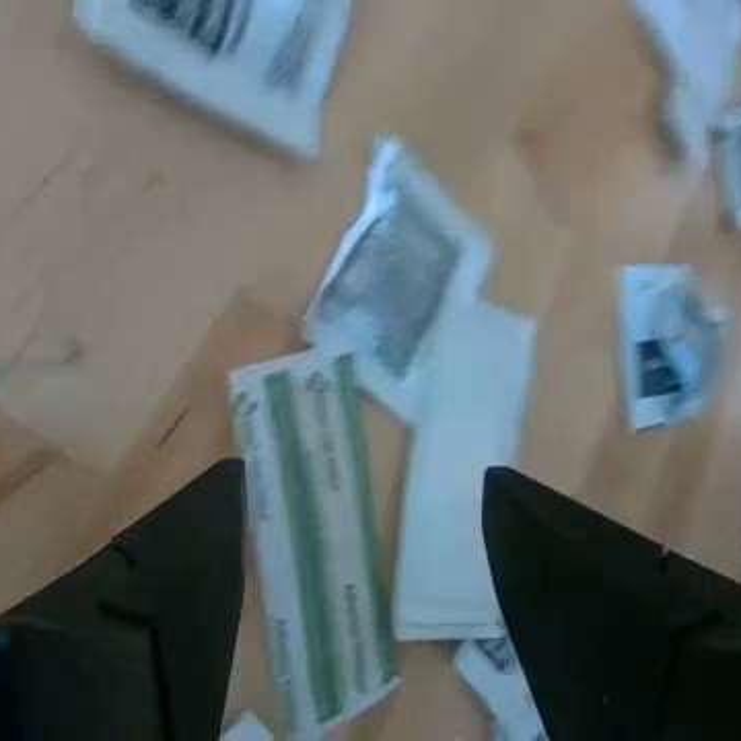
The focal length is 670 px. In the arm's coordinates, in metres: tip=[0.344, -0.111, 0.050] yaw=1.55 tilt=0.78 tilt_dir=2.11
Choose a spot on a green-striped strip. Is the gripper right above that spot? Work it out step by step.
Green-striped strip: at (311, 530)
Going straight down, the gripper lands at: (236, 474)
Offset right in the picture ≈ 0.019 m
Offset up in the picture ≈ -0.015 m
Picture right, in the arm's axes = (cos(yaw), sin(yaw)) = (cos(1.55), sin(1.55)) = (0.021, 1.000)
Picture up, in the arm's axes = (-sin(yaw), cos(yaw)) = (-1.000, 0.021)
Move = offset right × picture right + offset up × picture up = 0.019 × (0.021, 1.000) + (-0.015) × (-1.000, 0.021) = (0.015, 0.019) m
Target = tip + move = (0.344, -0.111) + (0.015, 0.019) = (0.359, -0.092) m
Distance to move = √(0.015² + 0.019²) = 0.024 m
Lined up (within 0.02 m)? 0.024 ≥ 0.02, so no
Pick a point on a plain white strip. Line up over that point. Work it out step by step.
Plain white strip: at (457, 474)
Going straight down, the gripper lands at: (236, 474)
Offset right in the picture ≈ 0.066 m
Offset up in the picture ≈ -0.005 m
Picture right, in the arm's axes = (cos(yaw), sin(yaw)) = (cos(1.55), sin(1.55)) = (0.021, 1.000)
Picture up, in the arm's axes = (-sin(yaw), cos(yaw)) = (-1.000, 0.021)
Move = offset right × picture right + offset up × picture up = 0.066 × (0.021, 1.000) + (-0.005) × (-1.000, 0.021) = (0.006, 0.066) m
Target = tip + move = (0.344, -0.111) + (0.006, 0.066) = (0.350, -0.045) m
Distance to move = √(0.006² + 0.066²) = 0.066 m
Lined up to begin with (within 0.02 m)? 0.066 ≥ 0.02, so no
